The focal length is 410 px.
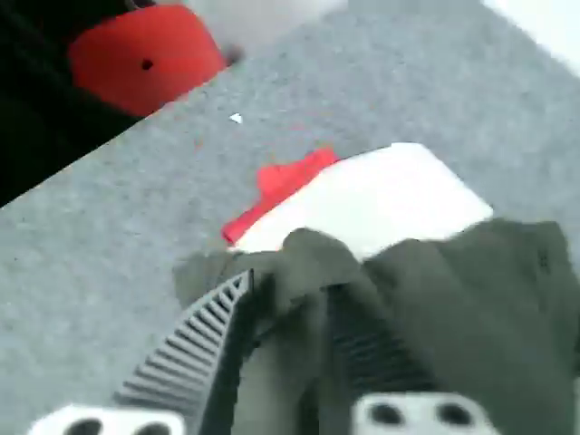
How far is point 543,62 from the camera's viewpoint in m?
0.376

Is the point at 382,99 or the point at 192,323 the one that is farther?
the point at 382,99

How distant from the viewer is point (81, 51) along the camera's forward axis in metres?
0.901

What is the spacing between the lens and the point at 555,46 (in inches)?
14.97

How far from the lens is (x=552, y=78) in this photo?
1.217 feet

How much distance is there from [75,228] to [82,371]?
4.28 inches

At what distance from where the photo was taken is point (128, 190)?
0.337 meters

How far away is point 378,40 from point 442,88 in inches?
2.96

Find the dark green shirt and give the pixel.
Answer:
(453, 300)

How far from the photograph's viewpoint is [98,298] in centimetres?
31.0

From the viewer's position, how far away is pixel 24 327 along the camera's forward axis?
30.4 cm

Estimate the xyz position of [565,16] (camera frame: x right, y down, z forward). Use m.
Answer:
(0.252, -0.184, 0.368)

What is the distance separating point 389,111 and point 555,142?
0.142 m

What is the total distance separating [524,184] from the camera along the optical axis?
1.097 feet

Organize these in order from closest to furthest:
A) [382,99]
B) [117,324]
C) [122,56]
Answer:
[117,324] < [382,99] < [122,56]

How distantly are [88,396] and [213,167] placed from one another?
192 mm

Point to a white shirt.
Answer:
(381, 199)

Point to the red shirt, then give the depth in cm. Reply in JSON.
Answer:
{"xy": [290, 177], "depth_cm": 33.8}

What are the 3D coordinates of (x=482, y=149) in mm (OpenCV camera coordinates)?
(163, -59, 345)

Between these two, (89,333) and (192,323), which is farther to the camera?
(89,333)
